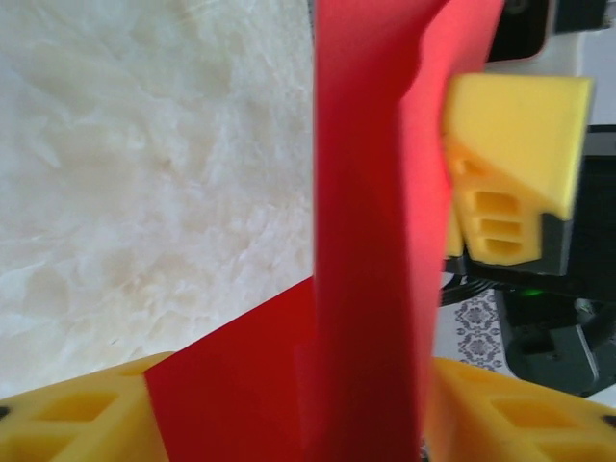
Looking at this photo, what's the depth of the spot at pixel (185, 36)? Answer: 297mm
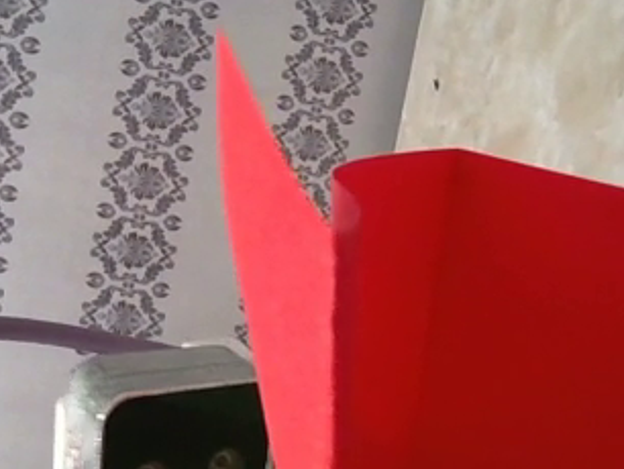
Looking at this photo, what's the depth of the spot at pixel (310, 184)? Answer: 697mm
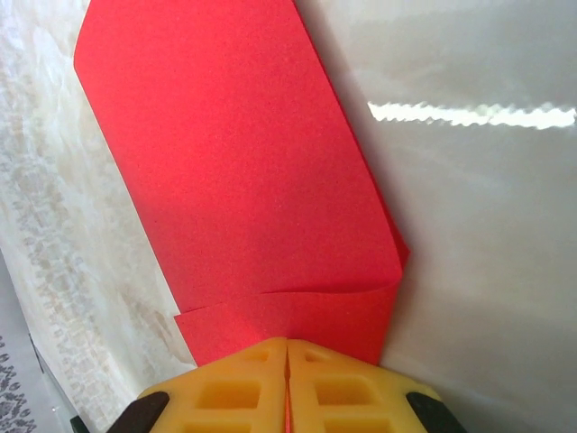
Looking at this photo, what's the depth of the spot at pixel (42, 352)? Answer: 486mm
